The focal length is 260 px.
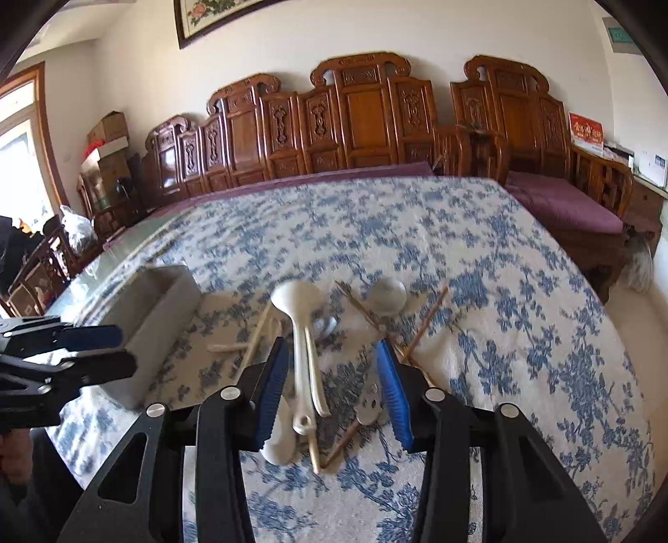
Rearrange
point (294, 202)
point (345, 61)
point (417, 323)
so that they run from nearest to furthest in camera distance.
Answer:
point (417, 323)
point (294, 202)
point (345, 61)

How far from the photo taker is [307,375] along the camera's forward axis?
0.21 m

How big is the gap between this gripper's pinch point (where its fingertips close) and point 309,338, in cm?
10.0

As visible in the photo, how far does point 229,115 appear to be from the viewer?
1230mm

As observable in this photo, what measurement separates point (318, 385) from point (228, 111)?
1.63m

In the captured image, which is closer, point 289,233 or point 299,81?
point 289,233

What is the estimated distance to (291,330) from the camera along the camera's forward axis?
0.863ft

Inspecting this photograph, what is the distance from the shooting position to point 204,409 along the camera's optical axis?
0.07m

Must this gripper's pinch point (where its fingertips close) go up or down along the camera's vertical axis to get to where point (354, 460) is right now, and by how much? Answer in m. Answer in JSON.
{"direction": "down", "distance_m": 0.091}

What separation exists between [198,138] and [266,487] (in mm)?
1833

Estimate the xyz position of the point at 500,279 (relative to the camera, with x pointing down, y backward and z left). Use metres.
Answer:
(-0.003, -0.269, -0.207)

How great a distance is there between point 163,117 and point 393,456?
7.255 ft

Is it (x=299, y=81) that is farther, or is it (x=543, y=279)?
(x=299, y=81)

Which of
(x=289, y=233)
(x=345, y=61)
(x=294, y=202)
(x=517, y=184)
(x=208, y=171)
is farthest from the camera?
(x=208, y=171)

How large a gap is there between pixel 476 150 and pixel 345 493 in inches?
38.22

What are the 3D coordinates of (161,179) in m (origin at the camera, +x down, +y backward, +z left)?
(-0.782, -1.538, 1.310)

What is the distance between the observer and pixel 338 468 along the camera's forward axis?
14.8 centimetres

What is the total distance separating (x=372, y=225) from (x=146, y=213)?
186.5cm

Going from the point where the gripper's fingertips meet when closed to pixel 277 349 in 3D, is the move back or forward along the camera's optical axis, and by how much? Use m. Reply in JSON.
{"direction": "back", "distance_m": 0.020}

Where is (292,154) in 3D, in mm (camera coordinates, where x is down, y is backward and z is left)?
(-693, -1265, 219)

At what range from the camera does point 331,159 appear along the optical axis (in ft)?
4.04

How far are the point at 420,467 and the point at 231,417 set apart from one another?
0.469ft

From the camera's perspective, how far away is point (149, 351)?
22.6 cm

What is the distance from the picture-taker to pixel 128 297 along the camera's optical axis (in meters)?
0.30

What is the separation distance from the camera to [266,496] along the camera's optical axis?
0.13 metres

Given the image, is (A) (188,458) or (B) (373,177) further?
(B) (373,177)

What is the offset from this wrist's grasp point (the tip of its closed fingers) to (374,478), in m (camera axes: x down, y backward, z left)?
(0.098, -0.008, -0.028)
